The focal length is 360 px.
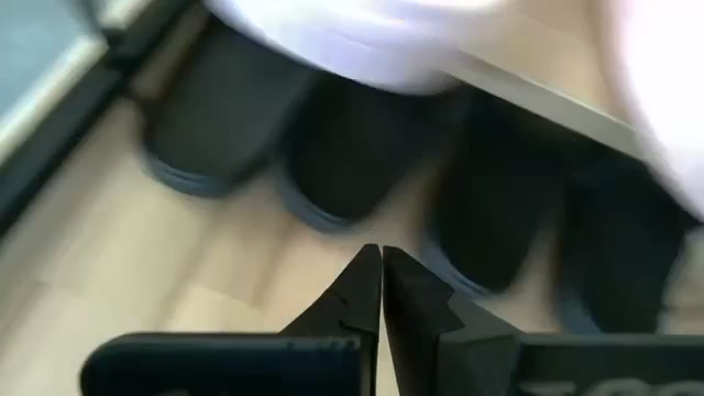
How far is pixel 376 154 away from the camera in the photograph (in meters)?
0.243

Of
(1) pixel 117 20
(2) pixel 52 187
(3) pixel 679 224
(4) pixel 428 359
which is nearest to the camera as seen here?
(4) pixel 428 359

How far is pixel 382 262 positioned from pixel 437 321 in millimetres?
30

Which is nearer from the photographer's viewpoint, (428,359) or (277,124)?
(428,359)

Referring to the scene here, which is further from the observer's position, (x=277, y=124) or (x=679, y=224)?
(x=679, y=224)

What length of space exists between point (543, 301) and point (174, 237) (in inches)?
10.05

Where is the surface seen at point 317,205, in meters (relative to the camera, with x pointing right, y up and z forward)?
(-0.022, -0.002, 0.210)

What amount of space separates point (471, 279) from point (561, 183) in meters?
0.122

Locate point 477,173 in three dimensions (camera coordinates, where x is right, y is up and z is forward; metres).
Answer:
(0.090, 0.021, 0.261)

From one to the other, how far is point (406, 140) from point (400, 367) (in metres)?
0.192

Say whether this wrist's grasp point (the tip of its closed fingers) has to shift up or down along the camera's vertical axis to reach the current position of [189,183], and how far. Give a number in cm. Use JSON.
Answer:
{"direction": "up", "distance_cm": 2.9}

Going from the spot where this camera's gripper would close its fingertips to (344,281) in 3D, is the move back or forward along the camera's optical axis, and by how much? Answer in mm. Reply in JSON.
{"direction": "back", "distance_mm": 32}

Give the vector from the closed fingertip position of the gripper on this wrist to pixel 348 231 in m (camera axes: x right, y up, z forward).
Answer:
(-0.014, 0.001, 0.110)

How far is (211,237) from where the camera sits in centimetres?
21.5

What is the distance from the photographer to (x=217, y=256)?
0.213m

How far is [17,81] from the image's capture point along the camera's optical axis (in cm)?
21.3

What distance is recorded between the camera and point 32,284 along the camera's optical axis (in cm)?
18.5

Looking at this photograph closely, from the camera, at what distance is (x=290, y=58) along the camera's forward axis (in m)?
0.250

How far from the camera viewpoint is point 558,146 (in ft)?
0.946

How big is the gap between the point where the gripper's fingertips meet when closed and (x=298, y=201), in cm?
10.9

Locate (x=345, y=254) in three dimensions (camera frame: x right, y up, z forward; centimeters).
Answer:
(-0.6, -3.5, 23.3)

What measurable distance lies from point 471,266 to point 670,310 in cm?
19.7

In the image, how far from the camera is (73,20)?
23.5cm

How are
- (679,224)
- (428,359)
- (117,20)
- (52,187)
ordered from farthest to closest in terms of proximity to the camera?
(679,224), (117,20), (52,187), (428,359)

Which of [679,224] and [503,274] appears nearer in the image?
[503,274]

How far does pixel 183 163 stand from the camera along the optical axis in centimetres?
20.3

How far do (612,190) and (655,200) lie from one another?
4.0cm
